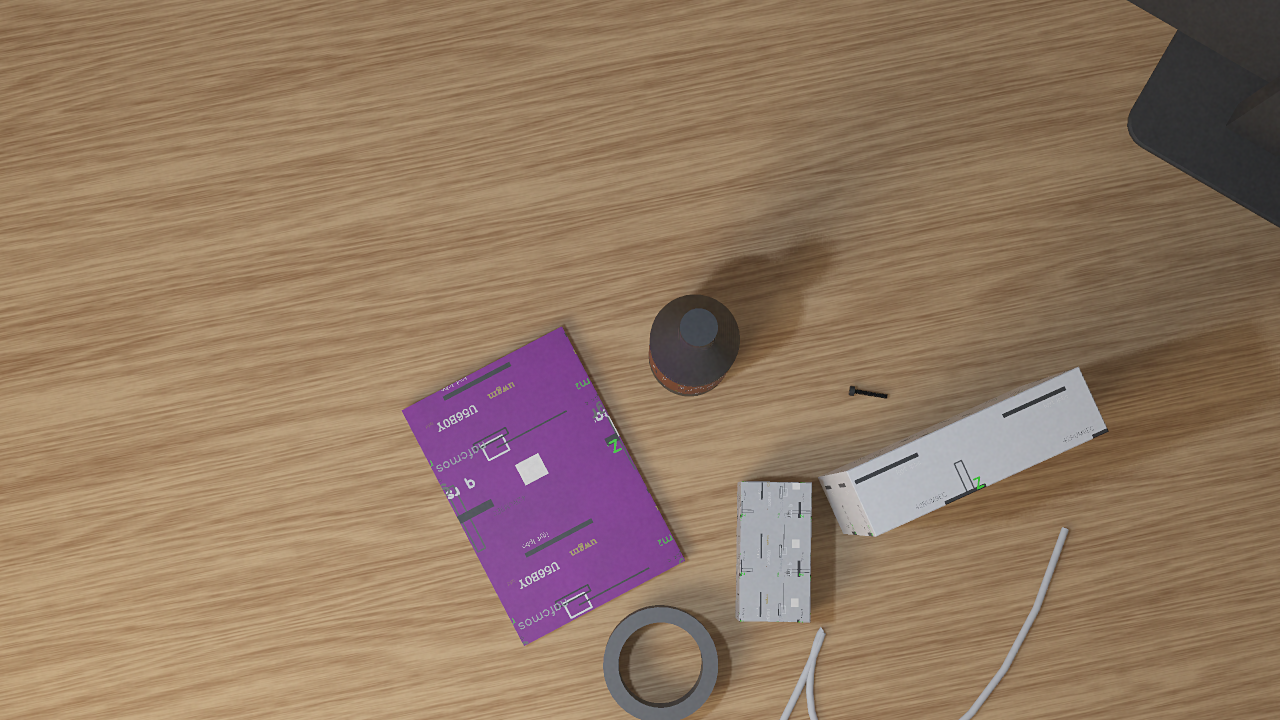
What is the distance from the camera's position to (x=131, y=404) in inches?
78.28

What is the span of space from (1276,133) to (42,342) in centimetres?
114.4

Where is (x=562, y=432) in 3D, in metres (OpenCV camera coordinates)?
(-0.071, 0.066, 1.970)

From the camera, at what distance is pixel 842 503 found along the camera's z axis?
186.2 centimetres

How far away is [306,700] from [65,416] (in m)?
0.345

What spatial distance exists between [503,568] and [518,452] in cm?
10.7

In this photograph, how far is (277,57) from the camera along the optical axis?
2.012 metres

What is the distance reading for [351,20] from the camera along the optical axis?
6.610ft

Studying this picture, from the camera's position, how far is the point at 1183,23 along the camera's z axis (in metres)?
1.887

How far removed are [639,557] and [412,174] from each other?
41.4 centimetres

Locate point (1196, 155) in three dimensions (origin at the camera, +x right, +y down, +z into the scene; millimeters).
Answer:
(517, -190, 1997)

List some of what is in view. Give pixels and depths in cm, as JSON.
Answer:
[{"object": "box", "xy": [963, 454], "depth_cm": 171.6}, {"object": "bottle", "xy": [693, 344], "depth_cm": 169.1}]

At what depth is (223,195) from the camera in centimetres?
200.3

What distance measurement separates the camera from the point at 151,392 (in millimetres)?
1989

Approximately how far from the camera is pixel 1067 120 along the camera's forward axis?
200.9cm
